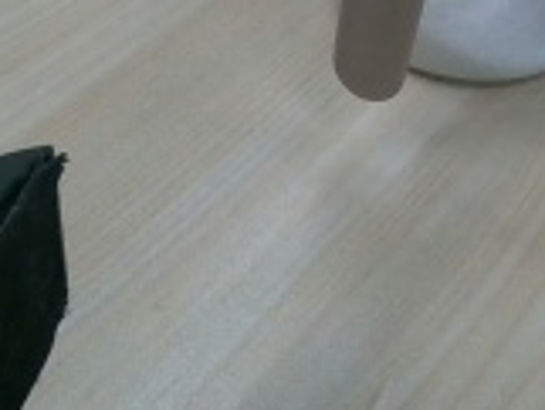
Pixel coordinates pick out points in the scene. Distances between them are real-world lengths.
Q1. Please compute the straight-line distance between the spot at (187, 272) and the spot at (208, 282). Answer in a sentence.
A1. The spot at (187, 272) and the spot at (208, 282) are 5 mm apart.

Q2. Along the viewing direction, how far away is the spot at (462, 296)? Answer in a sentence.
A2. The camera depth at the spot at (462, 296) is 165 mm.

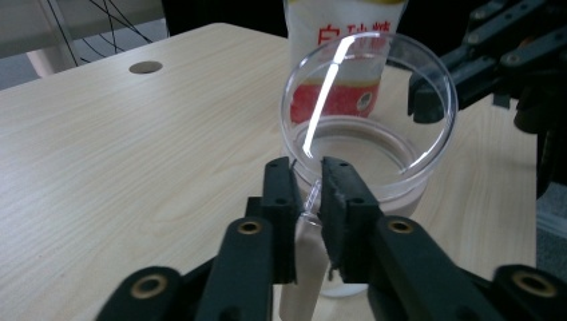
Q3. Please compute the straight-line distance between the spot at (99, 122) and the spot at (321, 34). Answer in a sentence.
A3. The spot at (99, 122) and the spot at (321, 34) are 263 mm apart.

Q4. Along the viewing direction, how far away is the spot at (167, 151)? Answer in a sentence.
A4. The camera depth at the spot at (167, 151) is 295 mm.

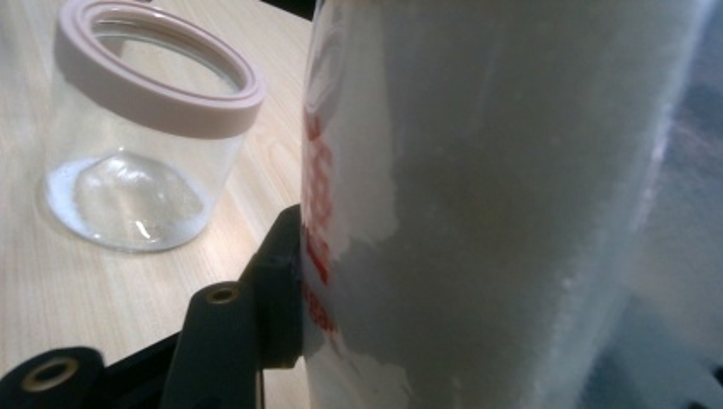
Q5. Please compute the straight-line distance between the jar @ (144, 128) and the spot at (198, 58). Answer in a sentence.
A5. The jar @ (144, 128) and the spot at (198, 58) are 59 mm apart.

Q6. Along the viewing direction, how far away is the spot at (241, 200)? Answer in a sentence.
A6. The camera depth at the spot at (241, 200) is 246 mm.

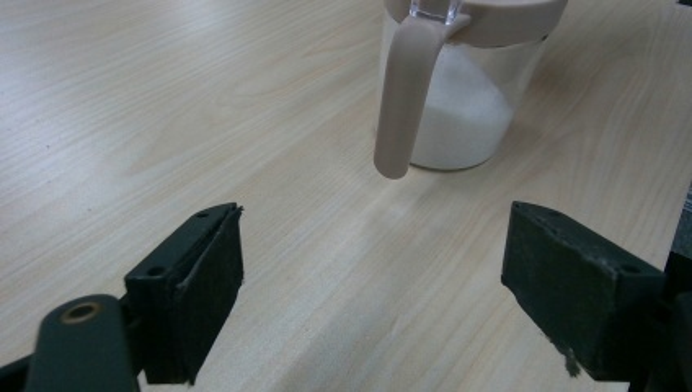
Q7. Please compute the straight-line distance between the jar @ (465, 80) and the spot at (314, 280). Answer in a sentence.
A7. The jar @ (465, 80) and the spot at (314, 280) are 113 mm apart.

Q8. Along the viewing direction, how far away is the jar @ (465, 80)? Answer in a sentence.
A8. The camera depth at the jar @ (465, 80) is 159 mm.

